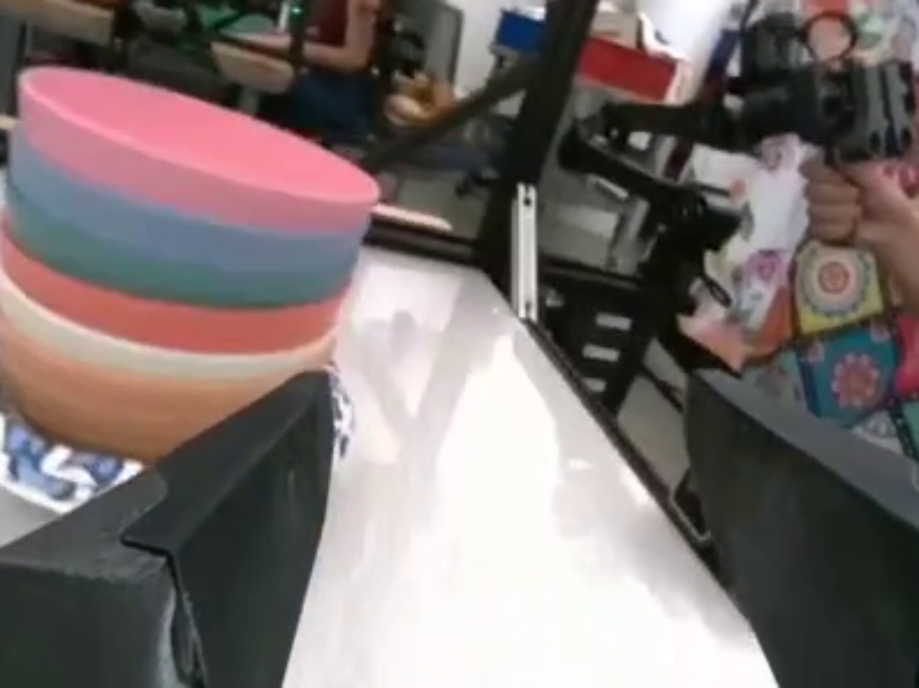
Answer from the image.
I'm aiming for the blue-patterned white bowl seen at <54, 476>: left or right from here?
Left
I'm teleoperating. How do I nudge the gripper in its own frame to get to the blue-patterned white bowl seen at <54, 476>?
Left 15.3 cm, down 10.7 cm, forward 13.7 cm
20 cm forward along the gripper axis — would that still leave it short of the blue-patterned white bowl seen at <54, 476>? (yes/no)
No
